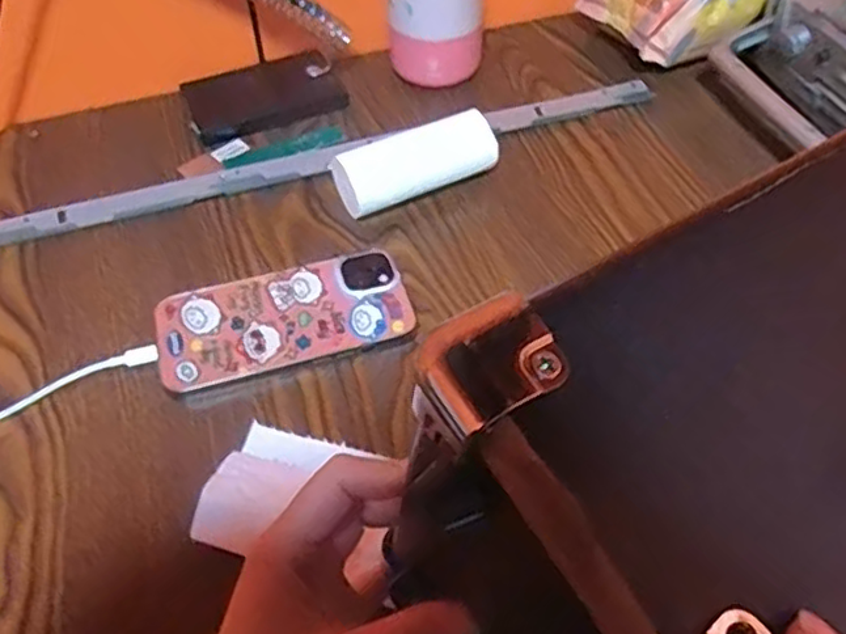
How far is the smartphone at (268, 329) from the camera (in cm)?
44.3
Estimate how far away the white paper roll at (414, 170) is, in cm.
50.1
